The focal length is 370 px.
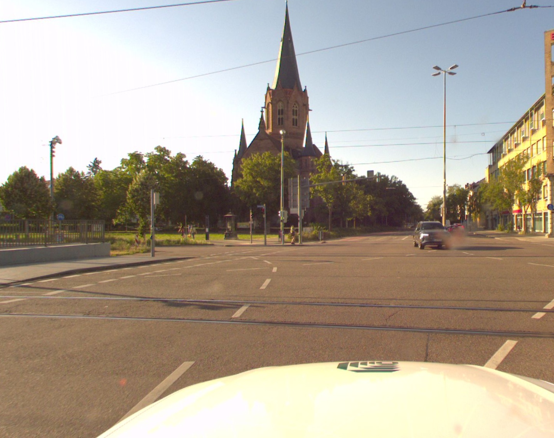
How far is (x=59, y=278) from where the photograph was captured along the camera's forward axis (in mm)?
12817

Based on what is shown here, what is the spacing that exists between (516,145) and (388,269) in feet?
220

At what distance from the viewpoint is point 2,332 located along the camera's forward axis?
667 cm

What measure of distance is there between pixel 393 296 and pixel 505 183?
55.5 m

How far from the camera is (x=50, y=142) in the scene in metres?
53.3

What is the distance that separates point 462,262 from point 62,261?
1642 centimetres

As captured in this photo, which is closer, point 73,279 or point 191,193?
point 73,279

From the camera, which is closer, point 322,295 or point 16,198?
point 322,295

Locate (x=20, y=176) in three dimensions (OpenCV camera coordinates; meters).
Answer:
(-25.51, -4.30, 45.99)

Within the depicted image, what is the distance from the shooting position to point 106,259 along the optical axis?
18612 mm

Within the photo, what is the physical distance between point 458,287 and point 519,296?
1494 millimetres

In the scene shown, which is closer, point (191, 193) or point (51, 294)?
point (51, 294)

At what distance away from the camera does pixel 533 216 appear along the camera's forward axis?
52.2 metres

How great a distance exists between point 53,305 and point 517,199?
60213mm

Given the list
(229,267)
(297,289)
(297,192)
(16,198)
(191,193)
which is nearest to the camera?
(297,289)

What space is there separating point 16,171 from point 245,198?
3110 cm

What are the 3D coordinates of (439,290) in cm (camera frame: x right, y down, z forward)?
(357, 156, 761)

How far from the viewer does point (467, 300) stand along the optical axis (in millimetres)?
6680

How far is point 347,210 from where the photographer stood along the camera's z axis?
2512 inches

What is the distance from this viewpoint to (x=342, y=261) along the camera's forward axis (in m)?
15.1

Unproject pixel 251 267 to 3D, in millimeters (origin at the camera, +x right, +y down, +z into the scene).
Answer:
(-746, 1696, 13773)

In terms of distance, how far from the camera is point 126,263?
627 inches

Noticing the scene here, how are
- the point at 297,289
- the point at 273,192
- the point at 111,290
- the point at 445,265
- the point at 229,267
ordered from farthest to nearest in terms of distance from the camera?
the point at 273,192
the point at 229,267
the point at 445,265
the point at 111,290
the point at 297,289
